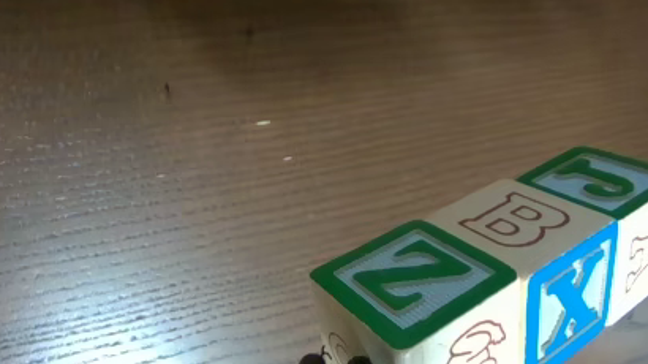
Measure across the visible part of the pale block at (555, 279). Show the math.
Actual size ~ 3.9 cm
Opposite edges: (499, 183), (590, 340)
Size in the image = sqrt((590 - 499)**2 + (340 - 183)**2) = 181 px
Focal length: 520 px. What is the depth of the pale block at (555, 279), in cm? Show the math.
Depth = focal length * actual size / size in the image = 520 * 3.9 / 181 = 11.2 cm
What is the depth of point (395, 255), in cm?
10.2
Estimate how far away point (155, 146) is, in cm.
18.8
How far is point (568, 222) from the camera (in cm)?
10.6
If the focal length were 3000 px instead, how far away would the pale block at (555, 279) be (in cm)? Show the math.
Depth = focal length * actual size / size in the image = 3000 * 3.9 / 181 = 64.6 cm
